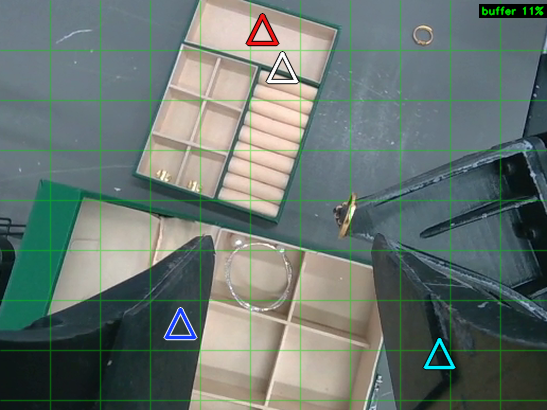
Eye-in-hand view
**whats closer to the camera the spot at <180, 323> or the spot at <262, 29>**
The spot at <180, 323>.

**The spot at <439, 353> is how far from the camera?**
3.2 in.

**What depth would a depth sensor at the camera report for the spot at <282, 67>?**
17.4 in.

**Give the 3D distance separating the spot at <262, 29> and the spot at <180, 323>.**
15.8 in.

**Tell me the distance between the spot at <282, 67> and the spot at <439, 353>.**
15.8 in.

